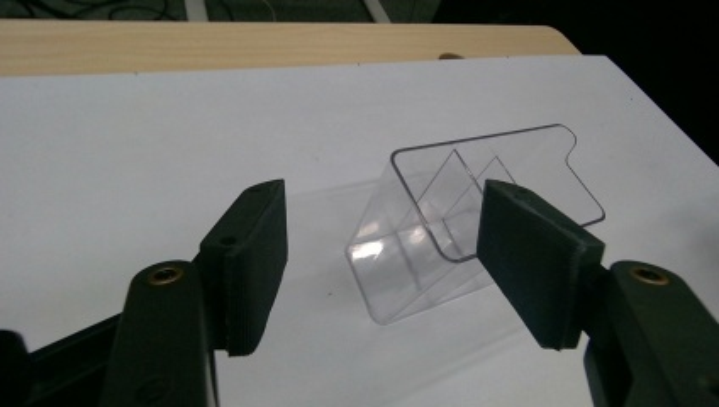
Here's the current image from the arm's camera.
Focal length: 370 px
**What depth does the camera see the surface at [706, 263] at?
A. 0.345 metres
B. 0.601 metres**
A

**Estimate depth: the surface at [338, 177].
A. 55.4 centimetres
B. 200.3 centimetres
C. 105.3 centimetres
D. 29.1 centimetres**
D

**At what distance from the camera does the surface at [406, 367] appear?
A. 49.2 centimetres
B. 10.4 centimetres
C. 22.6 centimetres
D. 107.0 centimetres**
C

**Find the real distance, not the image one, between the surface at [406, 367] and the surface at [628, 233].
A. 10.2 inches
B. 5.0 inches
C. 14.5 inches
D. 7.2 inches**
A

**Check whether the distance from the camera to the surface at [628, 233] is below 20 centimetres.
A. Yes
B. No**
B

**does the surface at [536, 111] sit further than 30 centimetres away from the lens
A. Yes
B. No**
A

